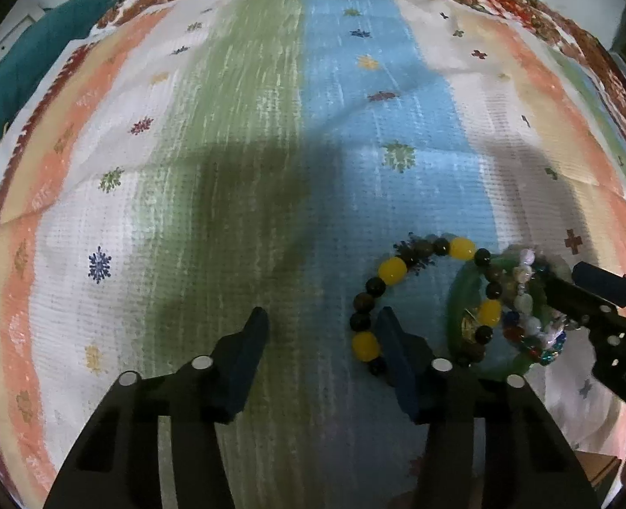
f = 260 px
I need to know if the point at (496, 322) is closer than 8 in to the camera. Return a boolean.
True
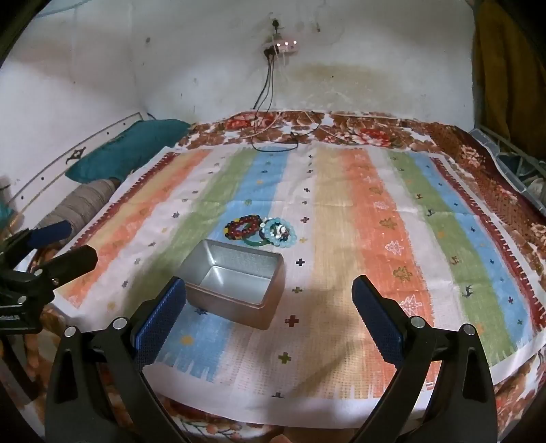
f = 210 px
I need to know if the point at (356, 317) is closer than 5 in to the camera. Return a boolean.
False
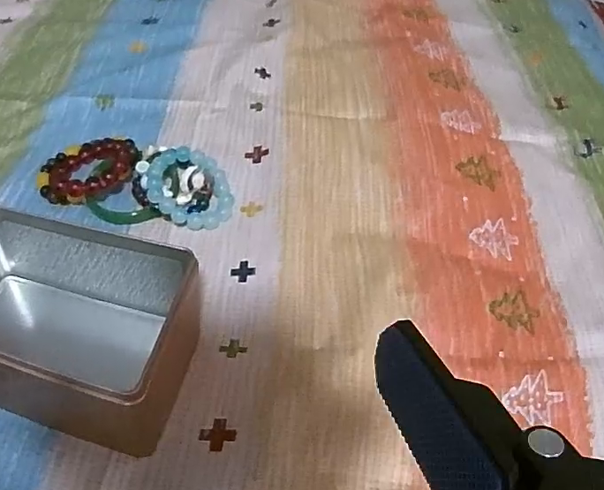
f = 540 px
I need to know if the point at (61, 378) is closer than 10 in to the camera. Return a boolean.
True
